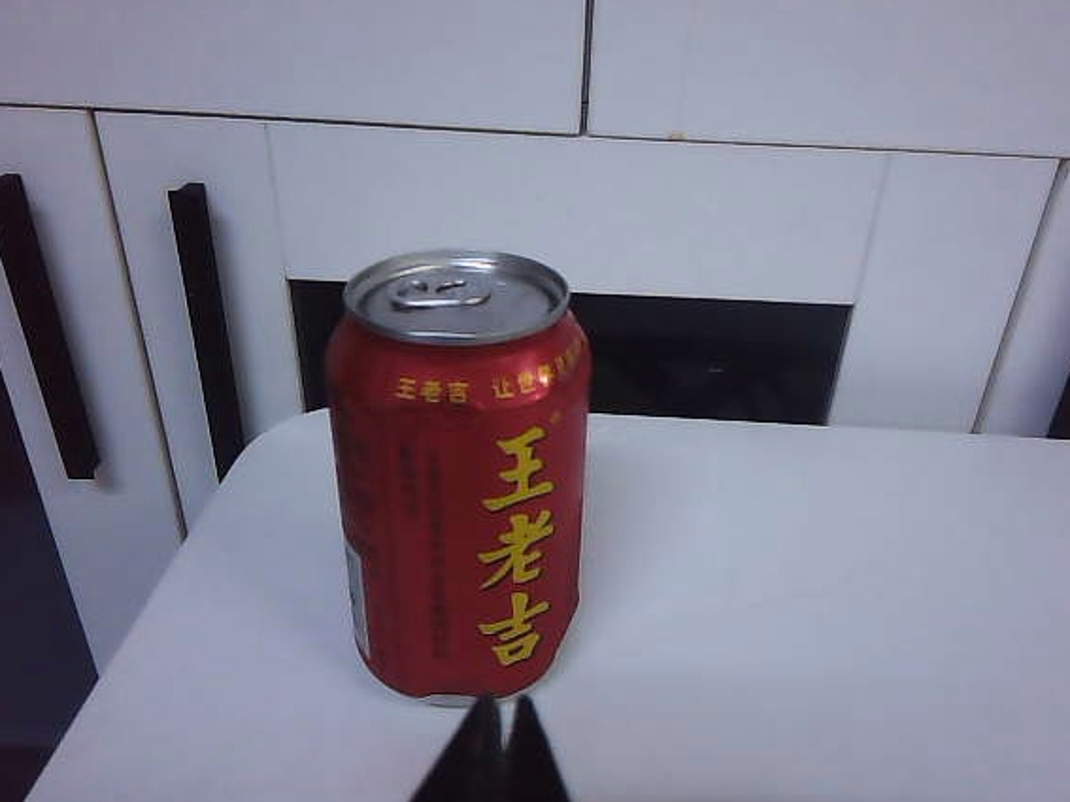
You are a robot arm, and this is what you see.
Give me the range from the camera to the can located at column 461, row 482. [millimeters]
194 mm
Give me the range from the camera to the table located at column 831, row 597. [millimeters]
281 mm
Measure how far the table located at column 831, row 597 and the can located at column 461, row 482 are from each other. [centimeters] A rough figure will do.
15 cm
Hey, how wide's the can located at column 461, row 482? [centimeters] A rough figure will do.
6 cm
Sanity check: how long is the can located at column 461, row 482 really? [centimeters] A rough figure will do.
12 cm
